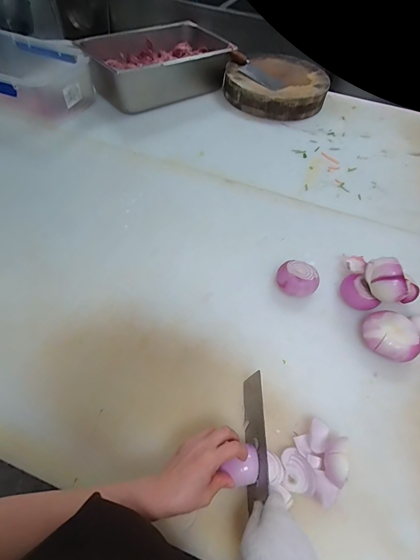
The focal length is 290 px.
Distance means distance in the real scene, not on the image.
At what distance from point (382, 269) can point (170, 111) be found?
90.3 cm

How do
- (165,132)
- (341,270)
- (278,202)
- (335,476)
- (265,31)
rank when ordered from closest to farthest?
(335,476) → (341,270) → (278,202) → (165,132) → (265,31)

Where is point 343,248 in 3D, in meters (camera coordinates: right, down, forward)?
(0.335, -0.079, 0.717)

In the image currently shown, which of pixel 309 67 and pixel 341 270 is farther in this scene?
pixel 309 67

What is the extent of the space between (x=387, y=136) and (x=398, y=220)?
0.455 m

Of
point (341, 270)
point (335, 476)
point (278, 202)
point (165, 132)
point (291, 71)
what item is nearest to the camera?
point (335, 476)

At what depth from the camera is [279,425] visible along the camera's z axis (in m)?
0.490

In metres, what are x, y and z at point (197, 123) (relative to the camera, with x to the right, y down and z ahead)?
(-0.044, -0.534, 0.976)

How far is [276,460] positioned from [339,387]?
18.2 cm

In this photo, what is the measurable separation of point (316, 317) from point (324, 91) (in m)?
0.920

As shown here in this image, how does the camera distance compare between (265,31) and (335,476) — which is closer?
(335,476)

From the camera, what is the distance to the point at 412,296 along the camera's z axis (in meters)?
0.610

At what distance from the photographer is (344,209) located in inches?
31.77

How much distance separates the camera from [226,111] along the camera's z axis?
3.428 feet

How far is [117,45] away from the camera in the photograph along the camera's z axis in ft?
3.509

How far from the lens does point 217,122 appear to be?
987 millimetres

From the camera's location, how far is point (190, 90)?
1.080 metres

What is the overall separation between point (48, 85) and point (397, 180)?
44.12 inches

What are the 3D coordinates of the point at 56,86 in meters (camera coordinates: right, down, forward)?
(-0.481, -0.607, 0.894)

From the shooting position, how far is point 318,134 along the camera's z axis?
103.1 cm

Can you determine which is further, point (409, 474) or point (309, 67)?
point (309, 67)

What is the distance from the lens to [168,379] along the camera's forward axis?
53.0 centimetres

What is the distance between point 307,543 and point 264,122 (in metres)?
1.127
